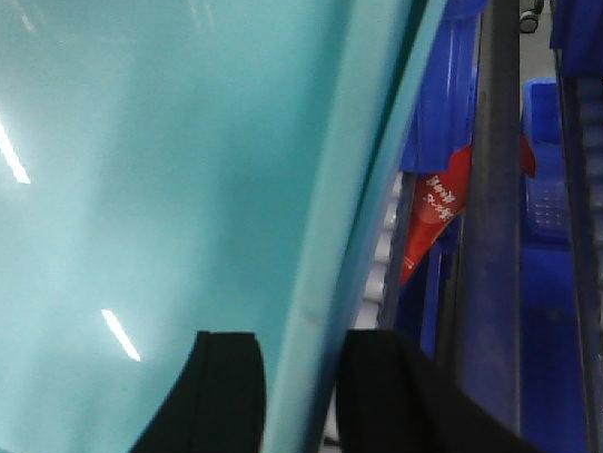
Distance from camera: which is greater, pixel (0, 445) or pixel (497, 334)? Answer in JSON. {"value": "pixel (497, 334)"}
Which is at a greater distance from the camera, pixel (351, 389) or pixel (78, 194)? Answer in JSON. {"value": "pixel (78, 194)"}
What's the z-distance of pixel (333, 331) from the camera? (in inches) Answer in JSON. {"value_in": 4.4}
Guess how far pixel (10, 184) is from the lens. (in inches) Answer in JSON. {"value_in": 8.6}
What is the distance between the camera and pixel (111, 99)? (in inches) Answer in JSON. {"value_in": 8.2}
Kindly provide the distance between pixel (333, 331) and pixel (78, 194). (in inches) Answer in JSON. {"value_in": 5.5}
